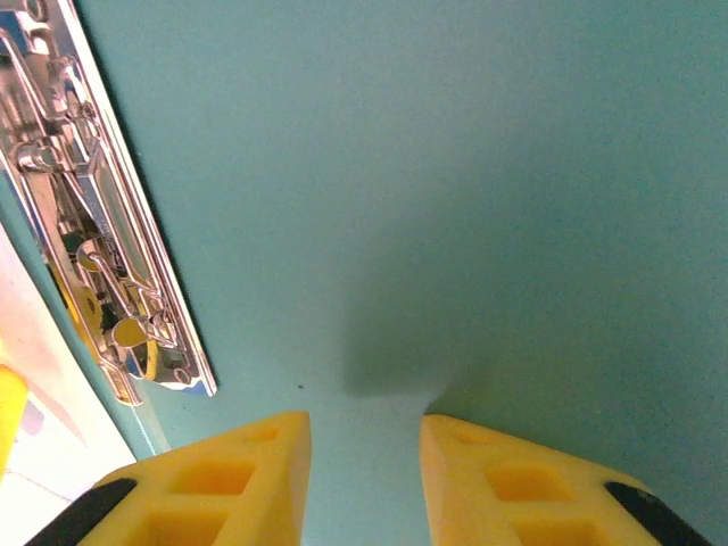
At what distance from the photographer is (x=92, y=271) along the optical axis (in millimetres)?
118

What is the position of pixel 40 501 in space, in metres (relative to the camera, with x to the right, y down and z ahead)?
(-0.200, 0.142, 0.275)

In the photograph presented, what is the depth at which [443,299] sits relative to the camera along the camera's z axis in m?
0.074

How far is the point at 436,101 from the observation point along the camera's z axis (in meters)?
0.061

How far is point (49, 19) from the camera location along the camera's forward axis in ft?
0.280

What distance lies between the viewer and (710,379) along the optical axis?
2.36 inches

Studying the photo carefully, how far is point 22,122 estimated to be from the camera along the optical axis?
10.3 centimetres

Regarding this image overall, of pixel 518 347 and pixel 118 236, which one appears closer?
pixel 518 347

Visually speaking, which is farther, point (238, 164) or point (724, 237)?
point (238, 164)

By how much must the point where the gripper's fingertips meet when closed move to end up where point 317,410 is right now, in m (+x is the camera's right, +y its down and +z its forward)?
(-0.011, -0.002, 0.009)

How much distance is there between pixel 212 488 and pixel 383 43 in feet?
0.237

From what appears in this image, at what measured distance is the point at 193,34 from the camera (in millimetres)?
74

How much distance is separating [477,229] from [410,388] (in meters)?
0.036

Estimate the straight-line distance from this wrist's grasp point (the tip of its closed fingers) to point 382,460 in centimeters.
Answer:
1.1

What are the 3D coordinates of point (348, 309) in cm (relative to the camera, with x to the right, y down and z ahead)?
(-0.3, 0.7, 8.5)

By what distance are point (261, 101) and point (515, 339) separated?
0.057 m

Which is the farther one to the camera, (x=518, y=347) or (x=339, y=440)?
(x=339, y=440)

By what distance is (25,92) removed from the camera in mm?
98

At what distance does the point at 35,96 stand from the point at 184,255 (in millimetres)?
47

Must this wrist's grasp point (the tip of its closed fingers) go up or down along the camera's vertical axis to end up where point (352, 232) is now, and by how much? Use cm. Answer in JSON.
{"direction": "up", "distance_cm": 4.1}

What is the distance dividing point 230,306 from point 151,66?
2.00 inches

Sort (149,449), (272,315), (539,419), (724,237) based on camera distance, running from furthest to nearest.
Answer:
1. (149,449)
2. (272,315)
3. (539,419)
4. (724,237)

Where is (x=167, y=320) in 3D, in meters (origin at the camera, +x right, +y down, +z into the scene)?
(-0.049, 0.012, 0.113)

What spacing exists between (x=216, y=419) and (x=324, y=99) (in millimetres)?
97

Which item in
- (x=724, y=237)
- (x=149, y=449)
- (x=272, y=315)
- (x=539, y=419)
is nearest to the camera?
(x=724, y=237)

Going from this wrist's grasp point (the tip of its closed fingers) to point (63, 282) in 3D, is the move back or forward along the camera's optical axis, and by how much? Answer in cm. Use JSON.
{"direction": "forward", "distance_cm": 2.8}

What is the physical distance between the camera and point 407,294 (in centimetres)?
7.7
